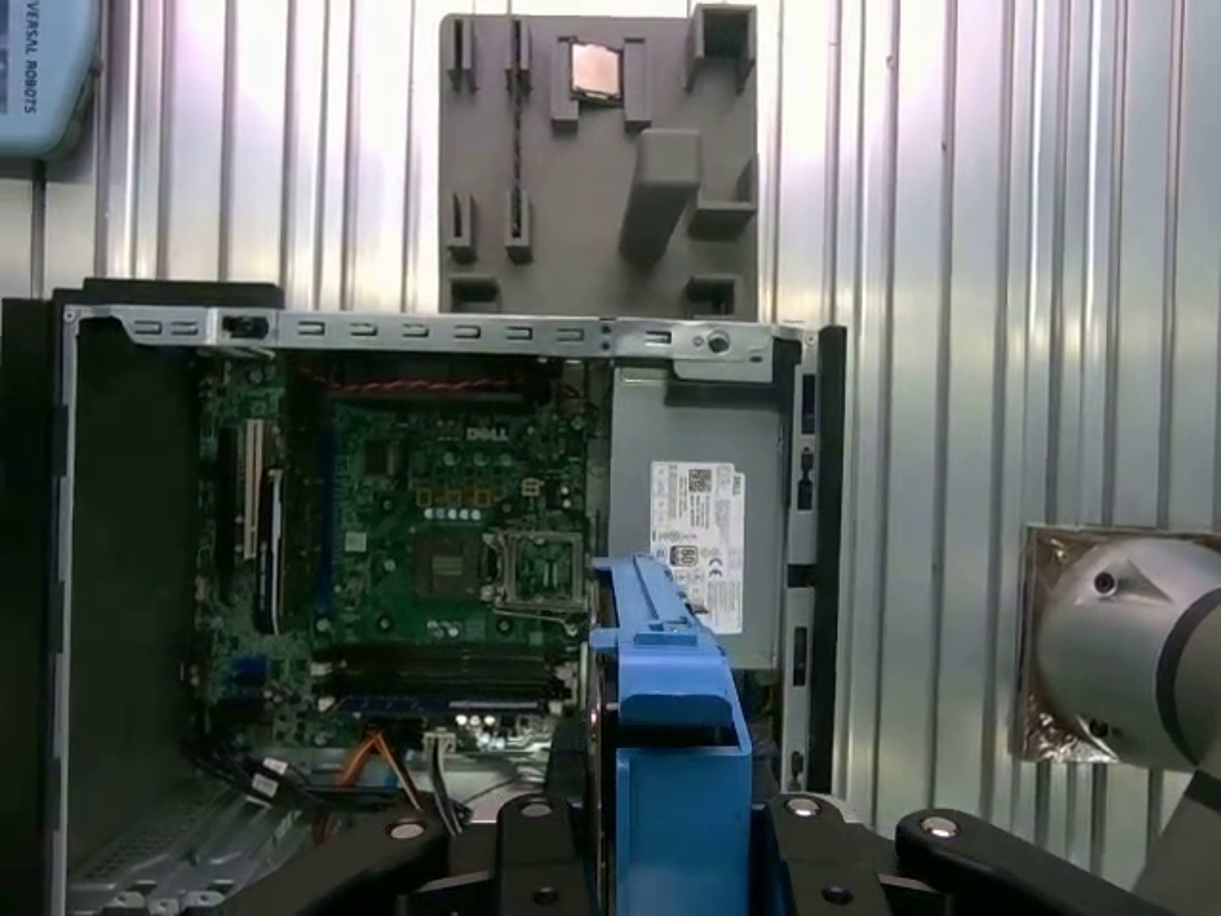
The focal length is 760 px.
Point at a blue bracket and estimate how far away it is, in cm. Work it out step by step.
Position in the image: (683, 743)
Edges: (621, 742), (746, 730)
Span in the image = √((746 − 621)² + (742 − 730)²) = 126 px
True span ≈ 2.1 cm
Depth = focal length × true span / span in the image = 760 × 2.1 / 126 = 12.7 cm
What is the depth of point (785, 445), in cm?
34.0
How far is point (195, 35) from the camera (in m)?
0.49
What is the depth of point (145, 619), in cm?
40.1
